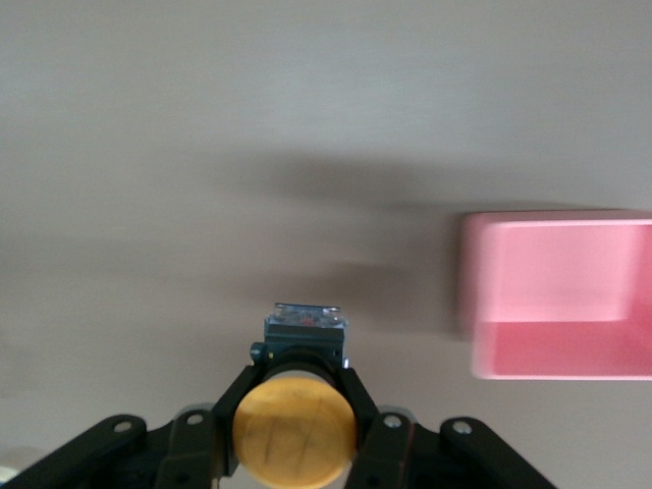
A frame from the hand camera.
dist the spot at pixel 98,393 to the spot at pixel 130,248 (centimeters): 15.2
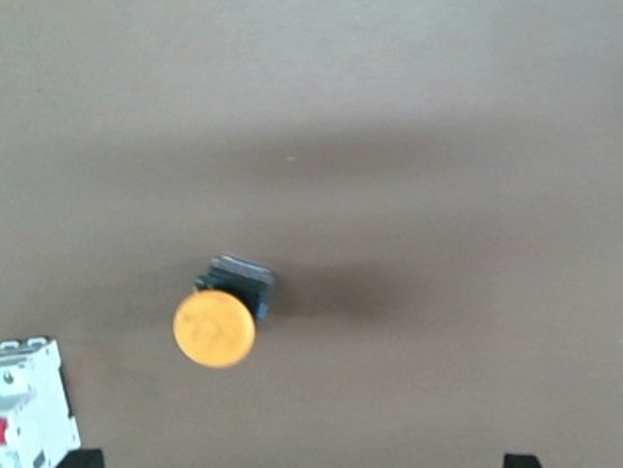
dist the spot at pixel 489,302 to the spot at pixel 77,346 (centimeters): 25.4
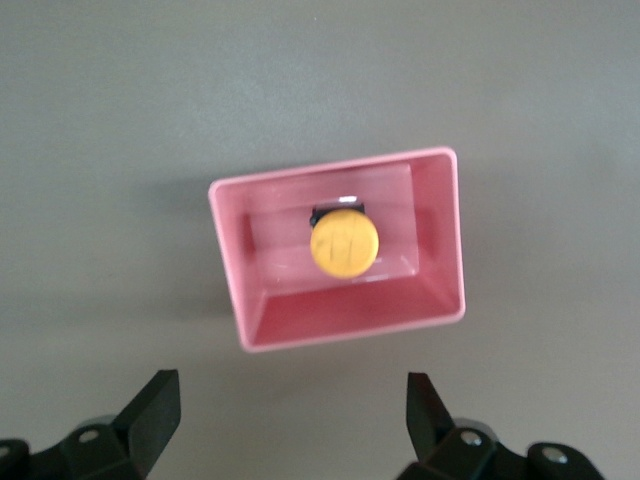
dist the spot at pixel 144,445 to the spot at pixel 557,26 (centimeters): 35.1
